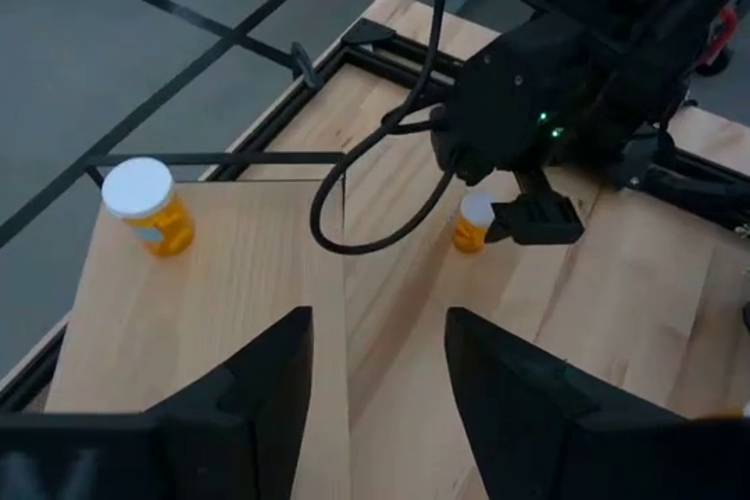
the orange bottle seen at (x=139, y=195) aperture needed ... 4.0cm
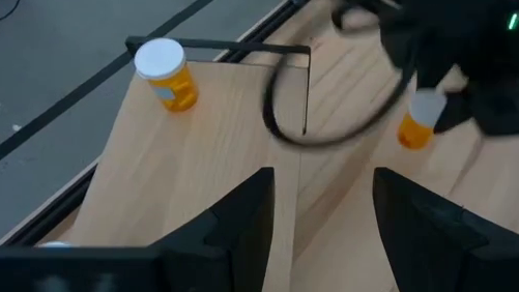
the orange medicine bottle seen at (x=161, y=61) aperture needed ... 3.7cm
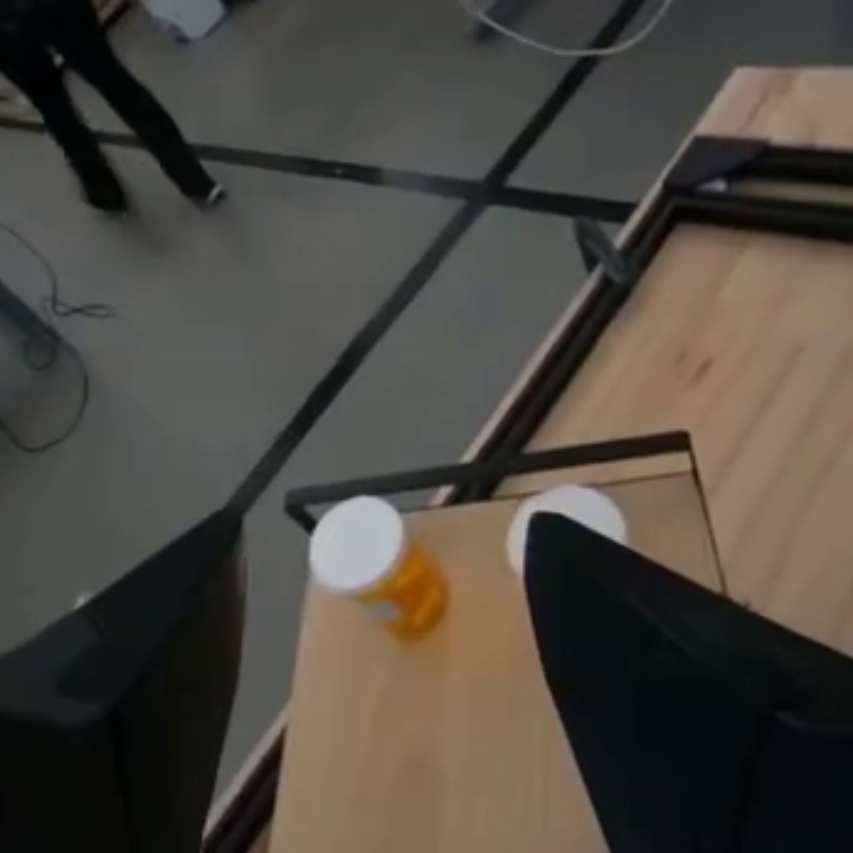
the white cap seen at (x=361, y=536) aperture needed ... 4.3cm
